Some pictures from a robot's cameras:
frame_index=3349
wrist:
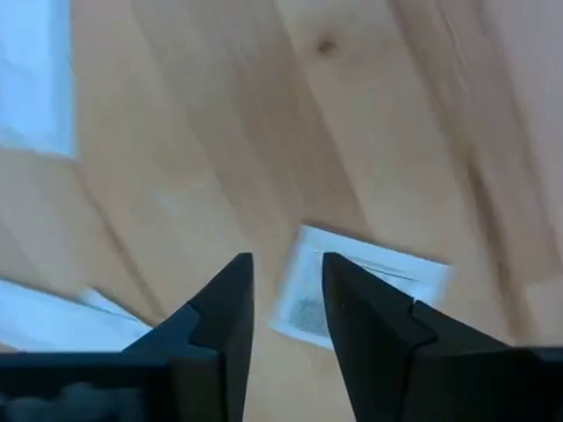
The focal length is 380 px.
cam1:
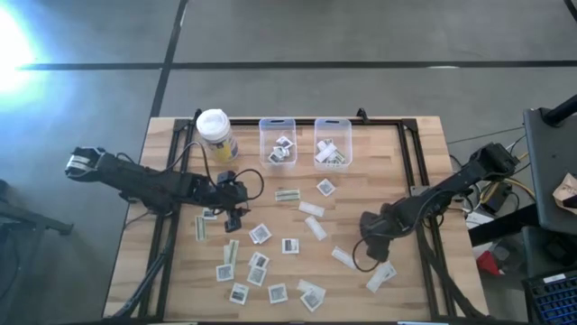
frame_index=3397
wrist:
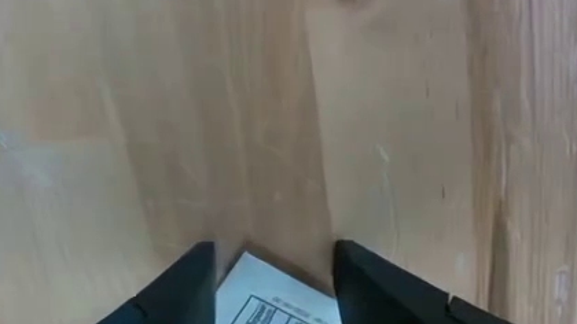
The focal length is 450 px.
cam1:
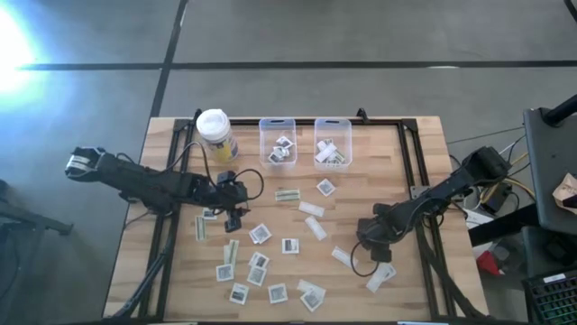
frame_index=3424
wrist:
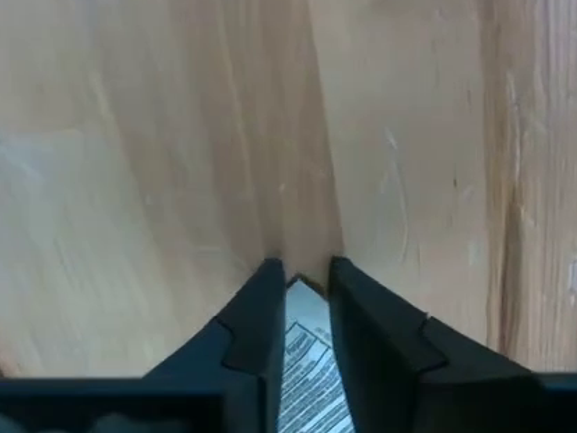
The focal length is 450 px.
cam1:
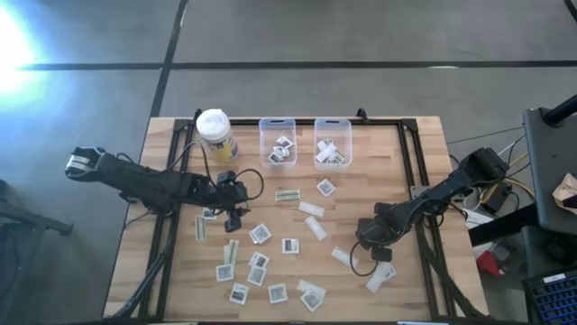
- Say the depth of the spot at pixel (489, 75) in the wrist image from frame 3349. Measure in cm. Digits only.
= 12.2
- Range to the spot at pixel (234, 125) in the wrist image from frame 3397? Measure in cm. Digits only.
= 9.3
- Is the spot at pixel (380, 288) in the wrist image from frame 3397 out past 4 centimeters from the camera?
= Yes
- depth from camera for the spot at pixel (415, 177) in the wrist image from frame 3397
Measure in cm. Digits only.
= 9.9
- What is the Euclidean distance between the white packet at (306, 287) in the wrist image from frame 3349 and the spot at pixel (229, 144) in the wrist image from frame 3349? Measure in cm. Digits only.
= 6.3
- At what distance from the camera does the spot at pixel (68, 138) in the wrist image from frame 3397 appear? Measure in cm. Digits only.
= 9.0
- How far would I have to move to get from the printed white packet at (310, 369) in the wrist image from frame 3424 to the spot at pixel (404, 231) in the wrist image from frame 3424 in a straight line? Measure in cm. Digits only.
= 4.1
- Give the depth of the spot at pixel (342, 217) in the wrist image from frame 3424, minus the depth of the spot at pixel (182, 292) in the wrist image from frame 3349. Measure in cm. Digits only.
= -6.2
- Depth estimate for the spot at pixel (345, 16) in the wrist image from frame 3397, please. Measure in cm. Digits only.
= 8.8
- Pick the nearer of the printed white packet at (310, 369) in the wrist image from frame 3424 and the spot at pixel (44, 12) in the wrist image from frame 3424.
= spot at pixel (44, 12) in the wrist image from frame 3424
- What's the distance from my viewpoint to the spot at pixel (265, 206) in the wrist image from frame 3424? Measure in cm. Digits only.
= 9.1
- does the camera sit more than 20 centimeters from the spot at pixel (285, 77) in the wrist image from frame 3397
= No
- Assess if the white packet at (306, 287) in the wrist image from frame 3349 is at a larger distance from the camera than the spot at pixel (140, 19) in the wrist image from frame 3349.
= Yes
